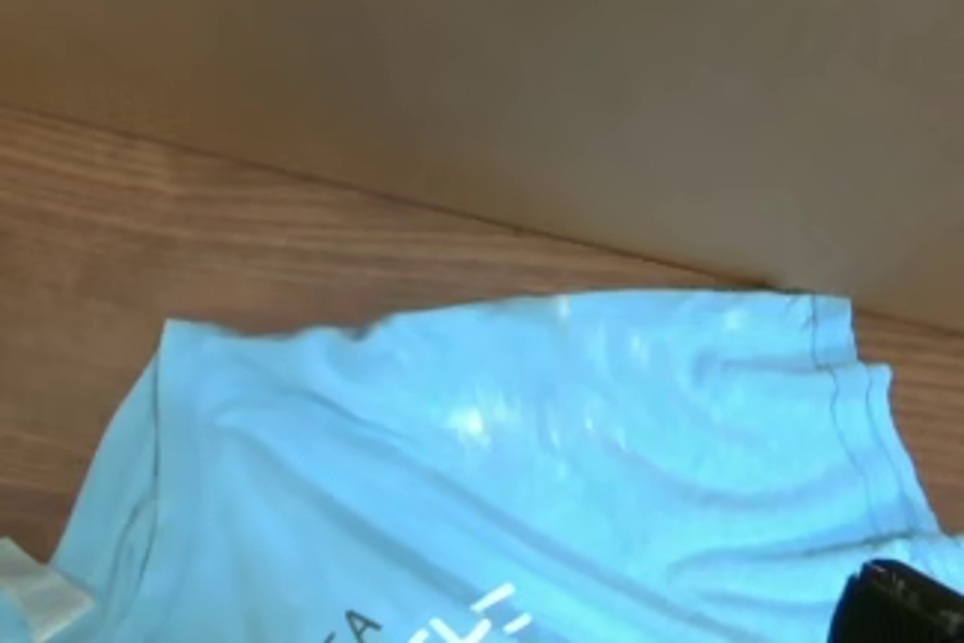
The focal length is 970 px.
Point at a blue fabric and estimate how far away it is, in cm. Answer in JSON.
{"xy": [471, 537], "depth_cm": 40.5}
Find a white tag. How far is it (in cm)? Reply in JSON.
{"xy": [46, 596], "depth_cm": 37.2}
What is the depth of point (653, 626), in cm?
40.1
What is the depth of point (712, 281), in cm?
46.7
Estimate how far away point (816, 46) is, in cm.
28.0
